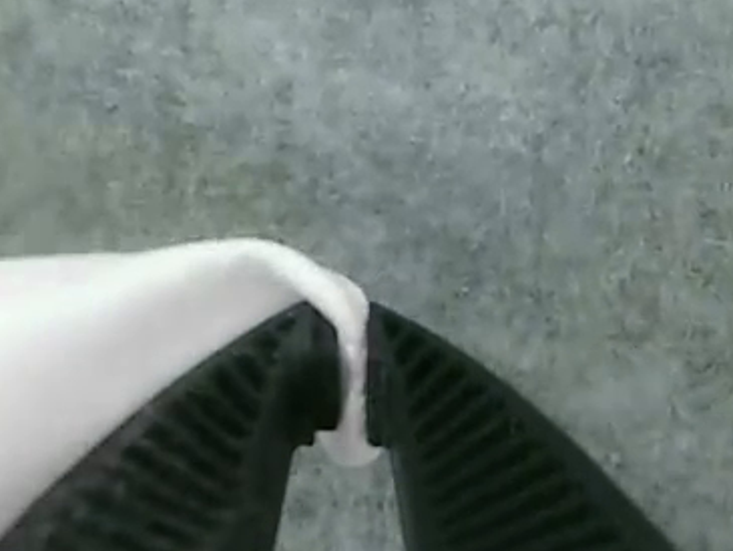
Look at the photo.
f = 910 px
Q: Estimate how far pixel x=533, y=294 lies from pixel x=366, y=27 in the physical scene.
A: 5cm.
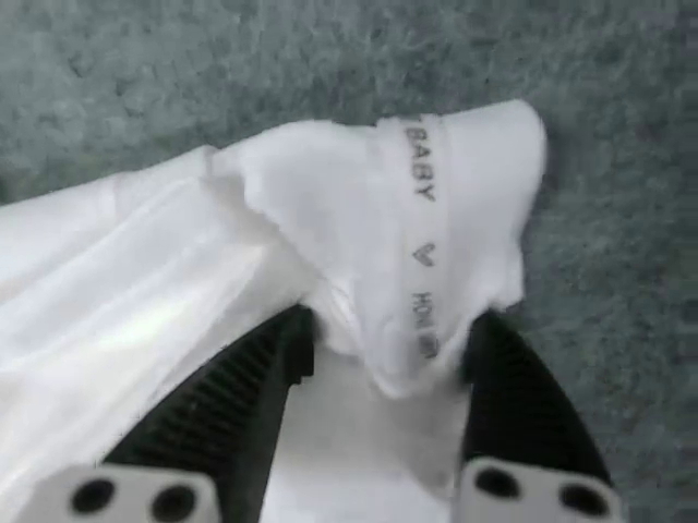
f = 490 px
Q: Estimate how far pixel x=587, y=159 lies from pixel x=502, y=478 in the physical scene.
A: 6cm.
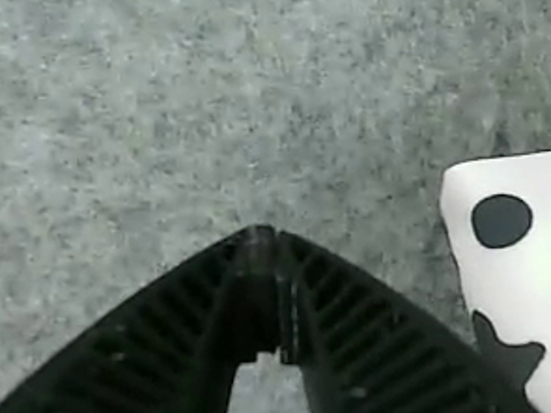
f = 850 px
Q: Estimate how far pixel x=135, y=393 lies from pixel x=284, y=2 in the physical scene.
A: 11cm.
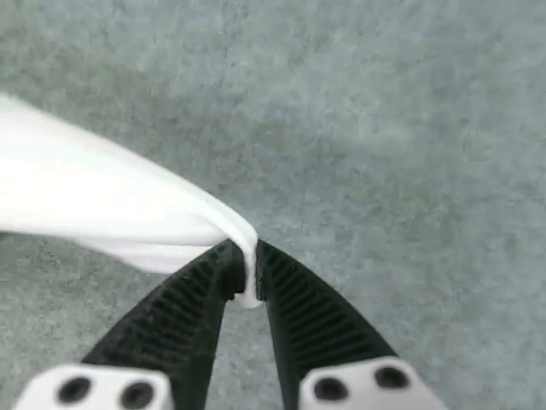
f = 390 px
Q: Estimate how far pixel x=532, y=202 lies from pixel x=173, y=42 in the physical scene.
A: 27cm.
